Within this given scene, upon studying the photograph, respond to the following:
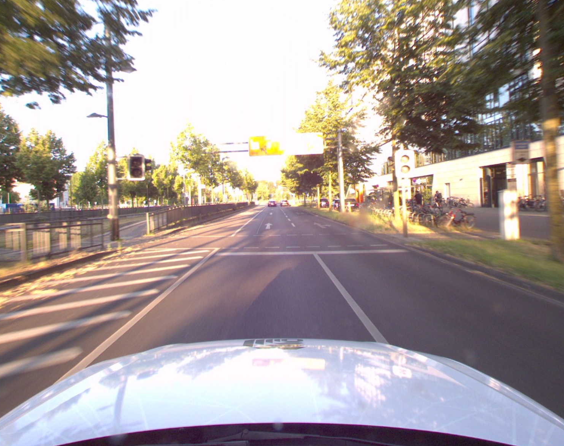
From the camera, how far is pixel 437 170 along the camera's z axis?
42256 millimetres

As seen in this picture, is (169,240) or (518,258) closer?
(518,258)

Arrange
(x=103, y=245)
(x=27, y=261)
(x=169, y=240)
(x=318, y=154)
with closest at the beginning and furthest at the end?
(x=27, y=261), (x=103, y=245), (x=169, y=240), (x=318, y=154)

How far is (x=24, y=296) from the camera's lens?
5.98m

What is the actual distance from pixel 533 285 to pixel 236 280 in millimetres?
4968

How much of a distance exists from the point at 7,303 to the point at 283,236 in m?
10.5

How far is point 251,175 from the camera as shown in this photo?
76.9m

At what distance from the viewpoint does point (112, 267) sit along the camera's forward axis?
8525 mm

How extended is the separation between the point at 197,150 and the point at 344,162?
659 inches

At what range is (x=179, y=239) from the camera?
14740 mm

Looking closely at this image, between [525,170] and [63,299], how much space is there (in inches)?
1224

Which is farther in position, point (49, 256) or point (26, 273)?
point (49, 256)

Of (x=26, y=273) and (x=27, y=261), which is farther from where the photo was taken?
(x=27, y=261)

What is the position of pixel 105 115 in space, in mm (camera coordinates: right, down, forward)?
(-6883, -4117, 13805)

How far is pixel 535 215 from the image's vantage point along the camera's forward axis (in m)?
21.2

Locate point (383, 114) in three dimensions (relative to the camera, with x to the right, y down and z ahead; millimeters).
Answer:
(4447, -4744, 16112)

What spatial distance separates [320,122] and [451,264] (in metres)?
28.3

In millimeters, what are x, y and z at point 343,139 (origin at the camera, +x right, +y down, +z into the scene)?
(5812, -7840, 34640)

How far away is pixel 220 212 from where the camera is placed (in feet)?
119

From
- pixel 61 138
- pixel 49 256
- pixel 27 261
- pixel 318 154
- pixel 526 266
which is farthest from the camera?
pixel 61 138

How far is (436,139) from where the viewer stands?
1603 centimetres

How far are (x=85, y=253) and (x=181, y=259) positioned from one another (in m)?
2.77

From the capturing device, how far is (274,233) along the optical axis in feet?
54.6
